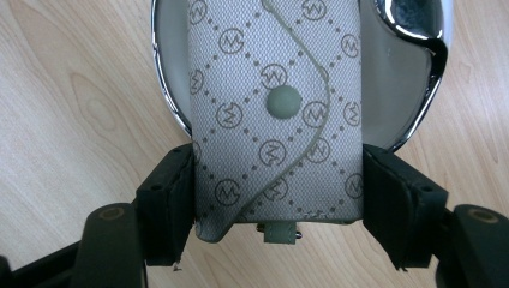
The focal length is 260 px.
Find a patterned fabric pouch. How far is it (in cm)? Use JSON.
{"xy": [273, 108], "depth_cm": 8.1}
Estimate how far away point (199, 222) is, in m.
0.087
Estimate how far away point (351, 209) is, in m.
0.086
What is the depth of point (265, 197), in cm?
8.4
